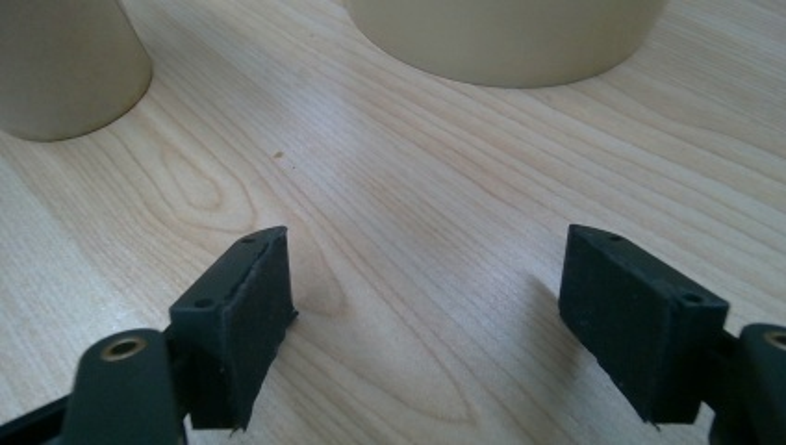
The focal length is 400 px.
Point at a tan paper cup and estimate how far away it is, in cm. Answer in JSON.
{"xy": [525, 43], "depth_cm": 13.0}
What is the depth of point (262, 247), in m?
0.078
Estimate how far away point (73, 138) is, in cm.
13.2
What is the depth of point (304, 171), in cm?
12.7
